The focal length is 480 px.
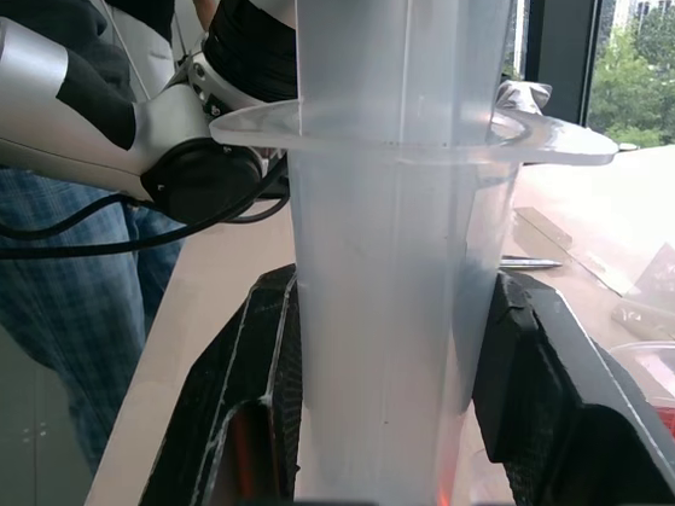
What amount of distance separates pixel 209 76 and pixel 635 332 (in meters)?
0.306

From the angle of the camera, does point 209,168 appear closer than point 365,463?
No

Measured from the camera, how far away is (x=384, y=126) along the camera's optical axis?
0.066 m

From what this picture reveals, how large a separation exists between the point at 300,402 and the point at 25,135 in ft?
0.722

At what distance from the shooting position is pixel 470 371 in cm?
8.0

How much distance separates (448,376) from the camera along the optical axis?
0.078 metres

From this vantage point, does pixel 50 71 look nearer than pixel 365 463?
No

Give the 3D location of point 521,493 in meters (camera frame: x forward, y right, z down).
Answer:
(0.070, 0.027, 0.035)

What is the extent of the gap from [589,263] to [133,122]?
14.24 inches

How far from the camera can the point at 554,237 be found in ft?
1.471

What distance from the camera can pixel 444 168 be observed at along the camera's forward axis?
6.4cm

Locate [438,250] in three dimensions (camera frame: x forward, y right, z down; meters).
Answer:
(0.068, 0.014, 0.000)

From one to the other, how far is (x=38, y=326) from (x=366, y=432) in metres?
0.691

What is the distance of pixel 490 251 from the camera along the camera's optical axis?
72 mm

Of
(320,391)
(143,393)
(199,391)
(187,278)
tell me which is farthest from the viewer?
(187,278)

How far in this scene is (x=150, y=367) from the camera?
337 millimetres

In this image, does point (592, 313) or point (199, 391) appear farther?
point (592, 313)

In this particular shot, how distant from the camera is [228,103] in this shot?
0.242 m

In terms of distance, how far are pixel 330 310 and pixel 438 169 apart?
28 millimetres

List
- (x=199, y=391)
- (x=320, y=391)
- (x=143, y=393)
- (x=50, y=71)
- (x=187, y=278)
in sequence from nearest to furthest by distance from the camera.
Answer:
(x=199, y=391) < (x=320, y=391) < (x=50, y=71) < (x=143, y=393) < (x=187, y=278)

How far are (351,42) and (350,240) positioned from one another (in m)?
0.027

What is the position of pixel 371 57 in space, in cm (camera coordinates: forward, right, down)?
(6.4, 0.5, -2.6)

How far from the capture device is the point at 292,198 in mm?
76
